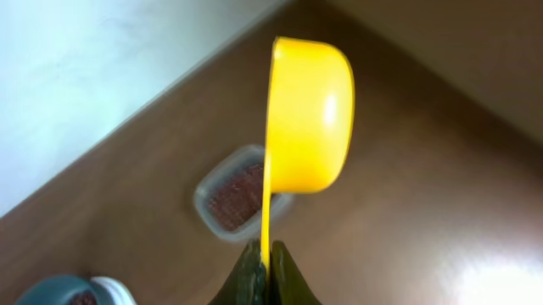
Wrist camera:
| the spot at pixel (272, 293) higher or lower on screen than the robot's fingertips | Lower |
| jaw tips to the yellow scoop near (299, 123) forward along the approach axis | 23 millimeters |
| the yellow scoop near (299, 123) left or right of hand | Right |
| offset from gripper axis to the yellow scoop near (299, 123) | 11 millimeters right, 39 millimeters up |
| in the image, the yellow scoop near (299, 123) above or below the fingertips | Above |
